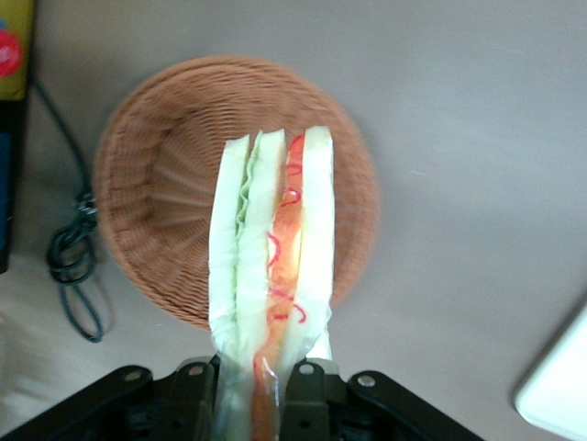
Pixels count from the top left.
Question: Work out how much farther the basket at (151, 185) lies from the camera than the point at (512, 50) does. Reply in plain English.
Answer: How much farther the basket at (151, 185) is than the point at (512, 50) from the camera: 72 millimetres.

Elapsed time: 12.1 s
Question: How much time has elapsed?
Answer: 12.1 s

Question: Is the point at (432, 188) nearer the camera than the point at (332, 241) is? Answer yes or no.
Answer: No

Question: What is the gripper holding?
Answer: A wrapped sandwich

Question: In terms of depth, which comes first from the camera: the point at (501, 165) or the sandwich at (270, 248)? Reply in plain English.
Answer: In this photo, of the point at (501, 165) and the sandwich at (270, 248), the one closer to the camera is the sandwich at (270, 248).

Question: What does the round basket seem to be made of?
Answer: Woven wicker or rattan

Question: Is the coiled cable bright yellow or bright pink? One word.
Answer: Neither

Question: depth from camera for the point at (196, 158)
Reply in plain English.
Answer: The distance from the camera to the point at (196, 158) is 394 millimetres.

